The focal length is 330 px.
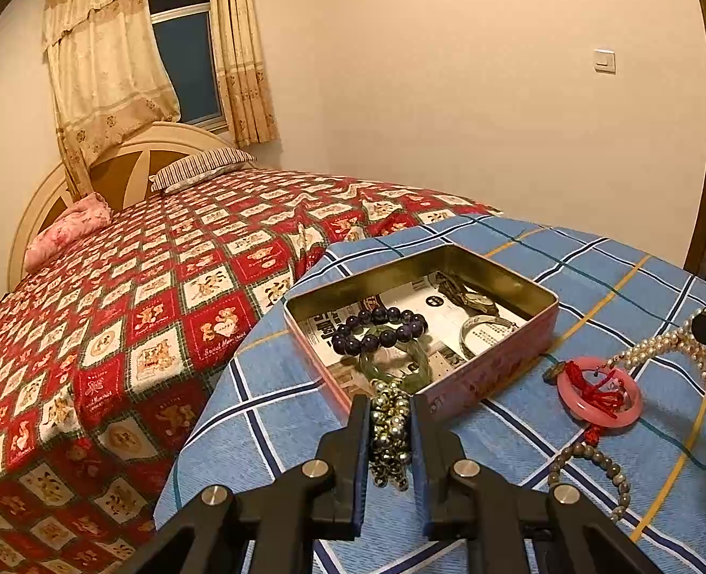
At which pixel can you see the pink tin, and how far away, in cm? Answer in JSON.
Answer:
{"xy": [496, 374], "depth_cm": 21.9}

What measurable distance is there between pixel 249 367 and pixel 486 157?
151.6 cm

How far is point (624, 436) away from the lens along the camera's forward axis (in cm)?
15.9

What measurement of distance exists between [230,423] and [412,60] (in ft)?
6.146

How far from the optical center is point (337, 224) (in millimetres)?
568

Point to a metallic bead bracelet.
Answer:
(390, 433)

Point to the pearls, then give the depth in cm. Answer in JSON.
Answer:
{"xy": [657, 347], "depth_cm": 13.5}

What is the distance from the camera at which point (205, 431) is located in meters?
0.224

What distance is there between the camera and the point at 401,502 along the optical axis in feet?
0.535

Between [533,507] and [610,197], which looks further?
[610,197]

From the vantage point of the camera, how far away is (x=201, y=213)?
98.2cm

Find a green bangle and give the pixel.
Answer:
(399, 363)

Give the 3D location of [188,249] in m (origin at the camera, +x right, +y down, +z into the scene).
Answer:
(-0.356, -0.087, 0.645)

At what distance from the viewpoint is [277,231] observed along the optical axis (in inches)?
22.63

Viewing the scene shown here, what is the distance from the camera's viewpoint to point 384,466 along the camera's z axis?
0.316 ft

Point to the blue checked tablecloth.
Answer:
[678,487]

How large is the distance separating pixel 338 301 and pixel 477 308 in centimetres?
13.4

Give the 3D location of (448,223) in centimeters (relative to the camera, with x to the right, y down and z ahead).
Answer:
(14.3, -9.8, 48.0)

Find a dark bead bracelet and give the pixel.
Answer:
(378, 326)

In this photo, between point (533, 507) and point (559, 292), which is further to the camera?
point (559, 292)

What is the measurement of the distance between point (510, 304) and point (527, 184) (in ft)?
4.154

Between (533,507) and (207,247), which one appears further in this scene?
(207,247)

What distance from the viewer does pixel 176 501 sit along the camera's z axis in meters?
0.169
